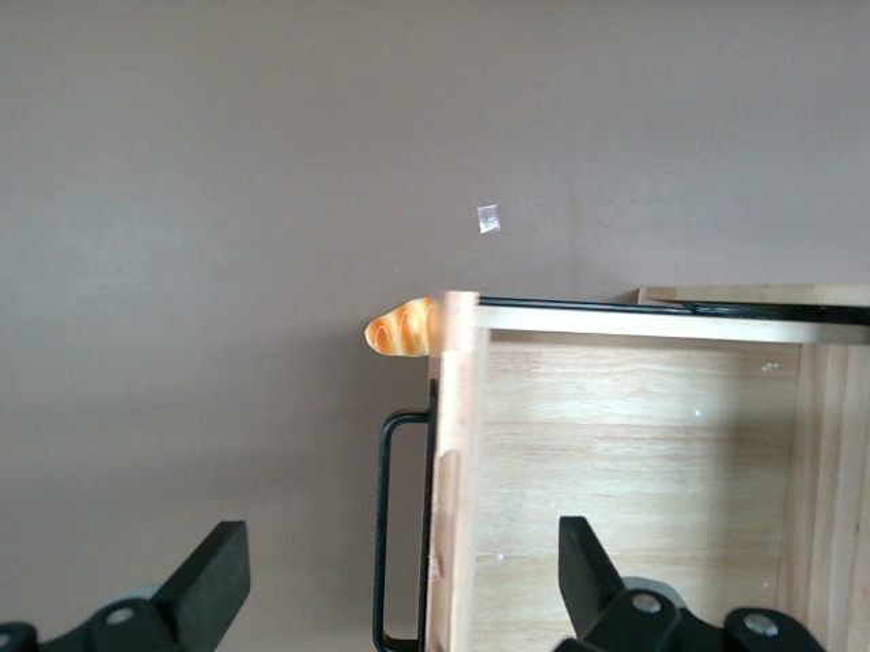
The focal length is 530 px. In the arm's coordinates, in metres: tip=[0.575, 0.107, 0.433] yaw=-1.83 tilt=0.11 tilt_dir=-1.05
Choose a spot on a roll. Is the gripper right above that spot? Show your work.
Roll: at (401, 328)
Where the gripper would land: (396, 349)
Gap right in the image ≈ 0.006 m
Gap up in the image ≈ 0.023 m
Image right, in the arm's axes = (cos(yaw), sin(yaw)) = (cos(-1.83), sin(-1.83)) = (-0.256, -0.967)
Image up, in the arm's axes = (-sin(yaw), cos(yaw)) = (0.967, -0.256)
Move = gap right × image right + gap up × image up = 0.006 × (-0.256, -0.967) + 0.023 × (0.967, -0.256) = (0.021, -0.012) m
New position = tip + move = (0.575, 0.107) + (0.021, -0.012) = (0.596, 0.095) m
Distance to move = √(0.021² + (-0.012)²) = 0.024 m
Lined up (within 0.02 m)? 0.024 ≥ 0.02, so no
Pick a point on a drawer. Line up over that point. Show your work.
Drawer: at (625, 463)
Where the gripper would land: (396, 349)
Gap right in the image ≈ 0.174 m
Gap up in the image ≈ -0.070 m
Image right, in the arm's axes = (cos(yaw), sin(yaw)) = (cos(-1.83), sin(-1.83)) = (-0.256, -0.967)
Image up, in the arm's axes = (-sin(yaw), cos(yaw)) = (0.967, -0.256)
Move = gap right × image right + gap up × image up = 0.174 × (-0.256, -0.967) + (-0.070) × (0.967, -0.256) = (-0.112, -0.150) m
New position = tip + move = (0.575, 0.107) + (-0.112, -0.150) = (0.463, -0.043) m
Distance to move = √((-0.112)² + (-0.150)²) = 0.187 m
Lined up already (within 0.02 m)? 0.187 ≥ 0.02, so no
